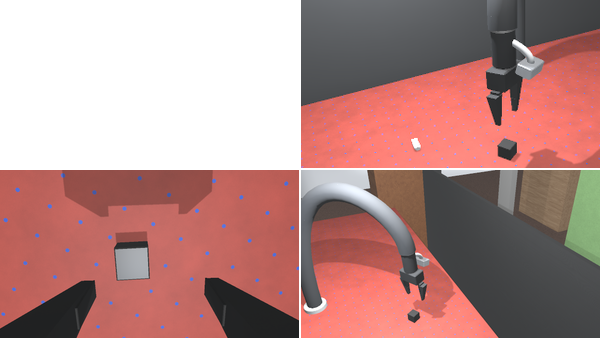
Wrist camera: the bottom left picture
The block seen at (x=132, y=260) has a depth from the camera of 209 millimetres.
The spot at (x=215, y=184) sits 228 millimetres from the camera.
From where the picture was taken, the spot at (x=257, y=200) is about 234 millimetres away.
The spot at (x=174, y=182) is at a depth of 226 millimetres.
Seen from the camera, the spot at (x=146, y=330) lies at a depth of 265 millimetres.
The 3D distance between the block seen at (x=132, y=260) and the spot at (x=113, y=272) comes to 47 millimetres.
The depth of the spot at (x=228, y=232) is 241 millimetres.
